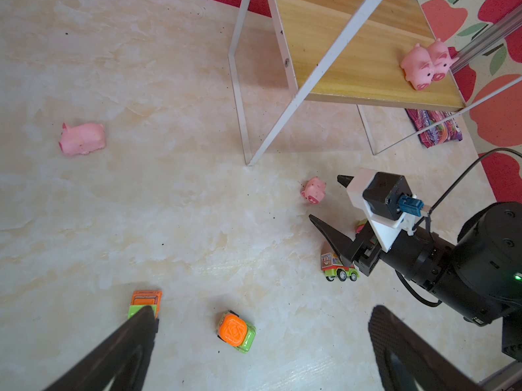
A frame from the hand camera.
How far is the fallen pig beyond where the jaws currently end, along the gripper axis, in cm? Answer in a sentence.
Along the tool axis, the fallen pig sits beyond the tool tip by 19.6 cm.
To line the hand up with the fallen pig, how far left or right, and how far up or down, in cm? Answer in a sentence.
Depth aside, aligning with the fallen pig needs a move of 20.7 cm to the left and 2.2 cm up.
